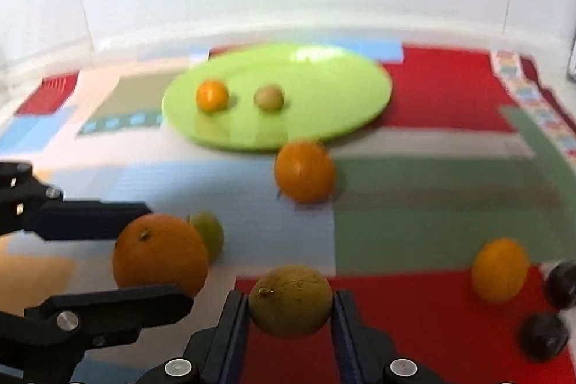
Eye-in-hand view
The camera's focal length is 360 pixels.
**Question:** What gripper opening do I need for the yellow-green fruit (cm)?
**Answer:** Approx. 2.6 cm.

